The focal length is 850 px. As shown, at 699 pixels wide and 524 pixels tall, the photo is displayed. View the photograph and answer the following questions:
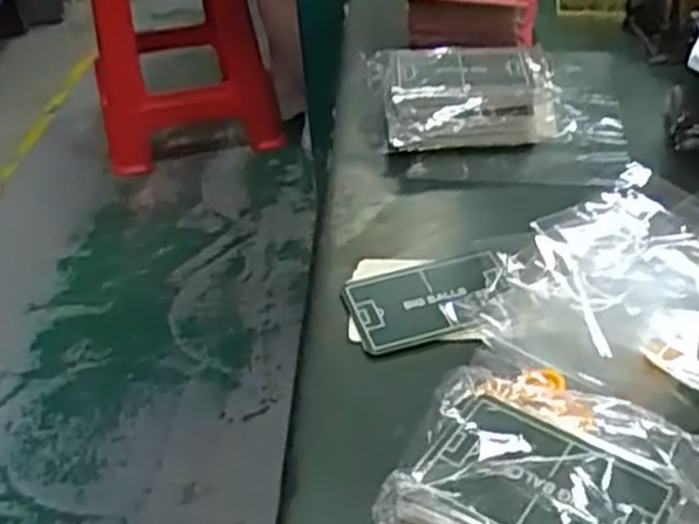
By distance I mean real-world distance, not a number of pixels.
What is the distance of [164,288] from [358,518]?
1.403 metres

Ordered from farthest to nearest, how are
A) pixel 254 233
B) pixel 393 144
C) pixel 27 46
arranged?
pixel 27 46 → pixel 254 233 → pixel 393 144

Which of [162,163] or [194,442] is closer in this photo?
[194,442]

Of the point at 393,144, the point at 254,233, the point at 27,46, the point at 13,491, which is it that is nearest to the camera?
the point at 393,144

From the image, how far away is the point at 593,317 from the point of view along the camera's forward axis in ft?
1.298

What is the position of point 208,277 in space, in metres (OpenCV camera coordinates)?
(-0.270, 0.031, 1.674)

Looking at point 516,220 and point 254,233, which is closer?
point 516,220

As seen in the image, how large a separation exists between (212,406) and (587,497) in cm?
117.1

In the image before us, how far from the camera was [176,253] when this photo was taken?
5.735 feet

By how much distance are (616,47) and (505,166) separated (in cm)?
20.3

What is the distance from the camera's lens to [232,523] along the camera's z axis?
48.25 inches

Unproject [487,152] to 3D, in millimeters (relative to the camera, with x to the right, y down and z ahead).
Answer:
(86, -68, 523)

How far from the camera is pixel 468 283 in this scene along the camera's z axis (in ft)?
1.382

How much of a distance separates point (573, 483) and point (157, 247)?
5.060 ft

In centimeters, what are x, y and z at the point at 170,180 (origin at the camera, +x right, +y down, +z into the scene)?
(-40.4, -18.4, 198.6)

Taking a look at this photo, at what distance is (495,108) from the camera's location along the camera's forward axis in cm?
51.3

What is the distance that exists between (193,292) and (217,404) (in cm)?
28.9

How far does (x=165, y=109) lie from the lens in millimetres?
1971

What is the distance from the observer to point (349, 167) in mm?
530

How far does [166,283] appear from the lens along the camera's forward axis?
167.6cm

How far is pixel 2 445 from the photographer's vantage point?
4.467 ft

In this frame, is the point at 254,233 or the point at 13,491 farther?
the point at 254,233

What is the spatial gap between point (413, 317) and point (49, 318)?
4.362 ft
